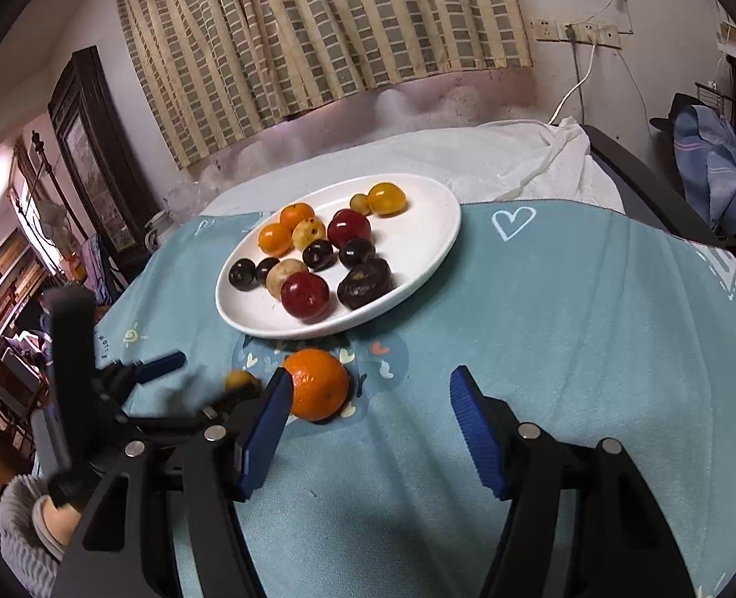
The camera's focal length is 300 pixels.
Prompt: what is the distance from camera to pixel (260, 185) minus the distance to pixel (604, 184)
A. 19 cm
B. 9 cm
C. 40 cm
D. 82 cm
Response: C

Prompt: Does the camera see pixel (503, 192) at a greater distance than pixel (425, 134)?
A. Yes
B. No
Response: B

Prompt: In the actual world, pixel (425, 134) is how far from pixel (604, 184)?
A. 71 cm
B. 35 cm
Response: B

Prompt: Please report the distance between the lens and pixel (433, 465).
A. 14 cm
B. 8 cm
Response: A

